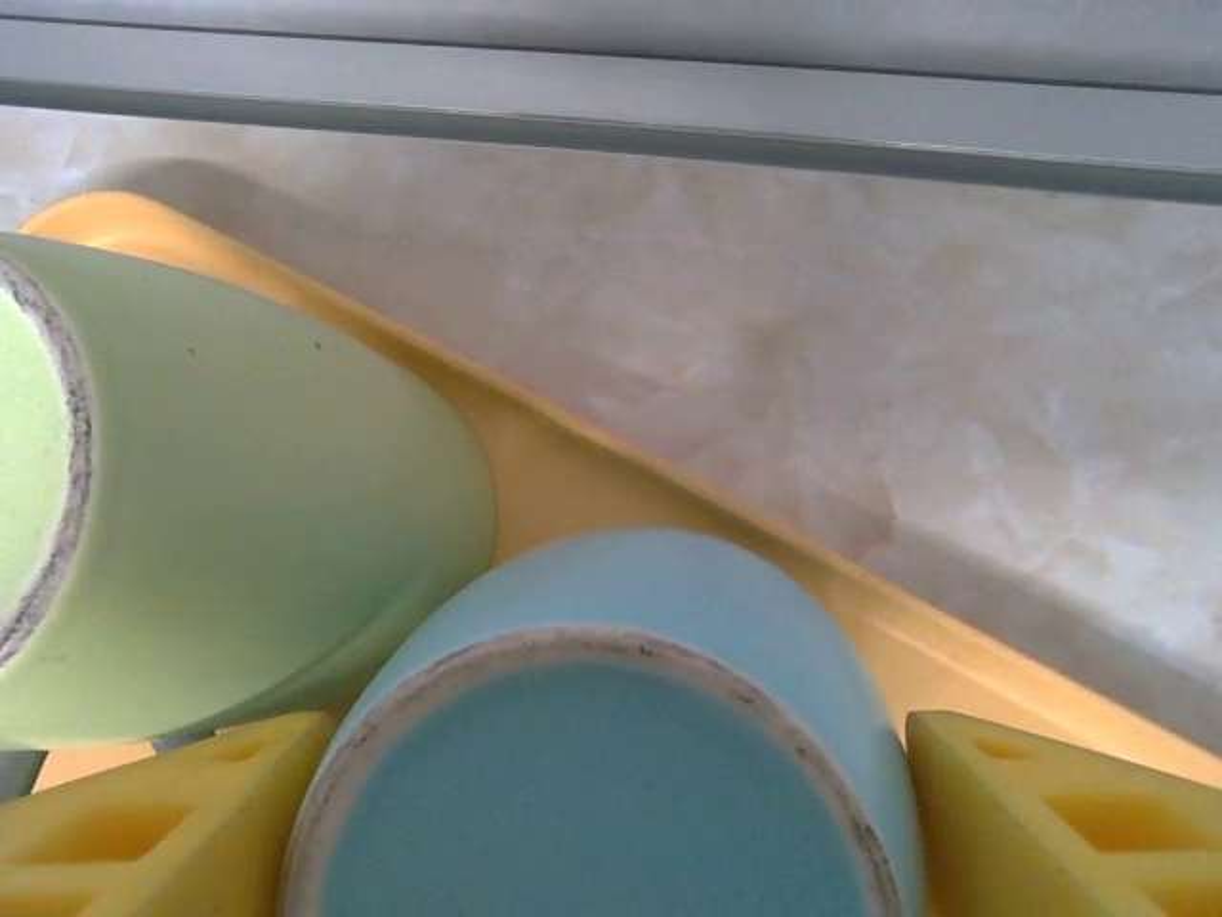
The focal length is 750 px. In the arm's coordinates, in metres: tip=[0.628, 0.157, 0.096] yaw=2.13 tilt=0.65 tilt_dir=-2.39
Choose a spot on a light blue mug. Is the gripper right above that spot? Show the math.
Light blue mug: pixel (634, 726)
Spot straight below the gripper: (616, 750)
Gap right in the image ≈ 0.006 m
Gap up in the image ≈ 0.007 m
Image right, in the arm's axes = (cos(yaw), sin(yaw)) = (cos(2.13), sin(2.13)) = (-0.531, 0.848)
Image up, in the arm's axes = (-sin(yaw), cos(yaw)) = (-0.848, -0.531)
Move = gap right · image right + gap up · image up = 0.006 · (-0.531, 0.848) + 0.007 · (-0.848, -0.531) = (-0.009, 0.001) m
Target = tip + move = (0.628, 0.157) + (-0.009, 0.001) = (0.619, 0.158) m
Length of the move = √((-0.009)² + 0.001²) = 0.009 m
Lined up (within 0.02 m)? 0.009 < 0.02, so yes
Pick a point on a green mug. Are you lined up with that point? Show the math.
Green mug: pixel (243, 501)
Spot straight below the gripper: (616, 750)
Gap right in the image ≈ -0.046 m
Gap up in the image ≈ 0.031 m
Image right, in the arm's axes = (cos(yaw), sin(yaw)) = (cos(2.13), sin(2.13)) = (-0.531, 0.848)
Image up, in the arm's axes = (-sin(yaw), cos(yaw)) = (-0.848, -0.531)
Move = gap right · image right + gap up · image up = -0.046 · (-0.531, 0.848) + 0.031 · (-0.848, -0.531) = (-0.002, -0.055) m
Target = tip + move = (0.628, 0.157) + (-0.002, -0.055) = (0.626, 0.102) m
Length of the move = √((-0.002)² + (-0.055)²) = 0.055 m
Lined up (within 0.02 m)? 0.055 ≥ 0.02, so no
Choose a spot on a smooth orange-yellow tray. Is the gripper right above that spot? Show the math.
Smooth orange-yellow tray: pixel (569, 478)
Spot straight below the gripper: (616, 750)
Gap right in the image ≈ -0.020 m
Gap up in the image ≈ 0.047 m
Image right, in the arm's axes = (cos(yaw), sin(yaw)) = (cos(2.13), sin(2.13)) = (-0.531, 0.848)
Image up, in the arm's axes = (-sin(yaw), cos(yaw)) = (-0.848, -0.531)
Move = gap right · image right + gap up · image up = -0.020 · (-0.531, 0.848) + 0.047 · (-0.848, -0.531) = (-0.029, -0.042) m
Target = tip + move = (0.628, 0.157) + (-0.029, -0.042) = (0.599, 0.115) m
Length of the move = √((-0.029)² + (-0.042)²) = 0.051 m
Lined up (within 0.02 m)? 0.051 ≥ 0.02, so no
